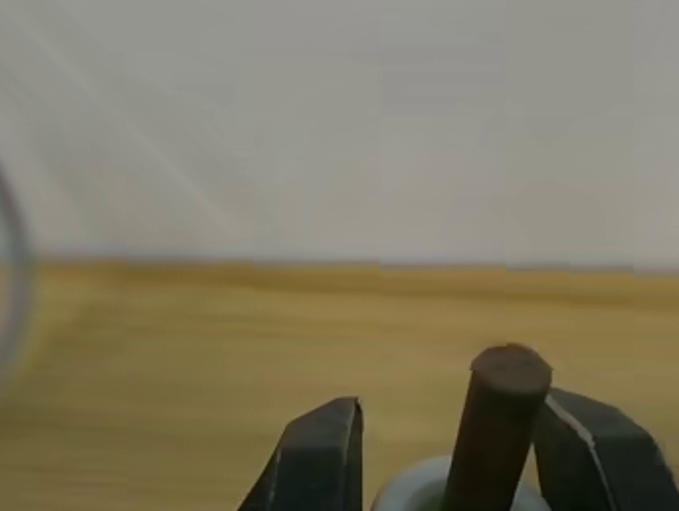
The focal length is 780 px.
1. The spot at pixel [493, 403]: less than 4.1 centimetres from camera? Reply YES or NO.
NO
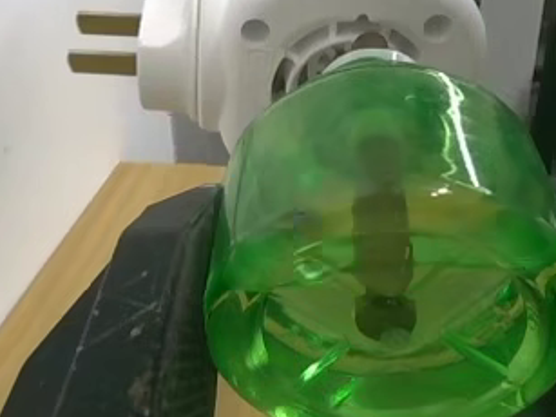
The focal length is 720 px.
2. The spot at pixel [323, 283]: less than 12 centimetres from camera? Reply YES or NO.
YES
